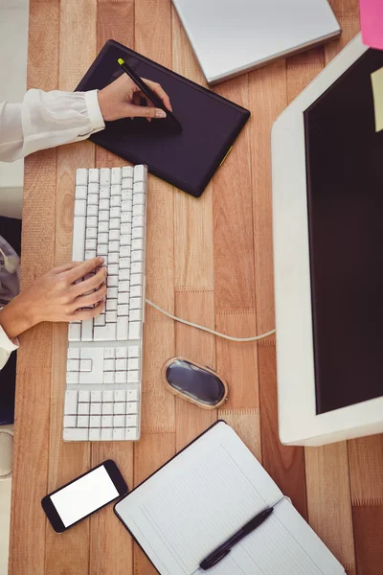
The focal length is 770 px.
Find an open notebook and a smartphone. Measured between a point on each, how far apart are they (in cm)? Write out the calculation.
Open notebook: pixel (220, 512), depth ≈ 115.4 cm
Smartphone: pixel (84, 495), depth ≈ 119.6 cm
Offset in the image plane ≈ 21.1 cm
Depth offset = 119.6 - 115.4 = 4.2 cm
Total distance = √(offset in the image plane² + depth offset²) = √(21.1² + 4.2²) = 21.5 cm
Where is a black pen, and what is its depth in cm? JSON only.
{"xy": [234, 540], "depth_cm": 113.1}
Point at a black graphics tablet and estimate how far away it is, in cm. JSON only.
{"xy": [159, 134], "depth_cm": 131.3}
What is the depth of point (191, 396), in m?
1.21
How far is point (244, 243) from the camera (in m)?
1.28
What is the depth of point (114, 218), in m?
1.27
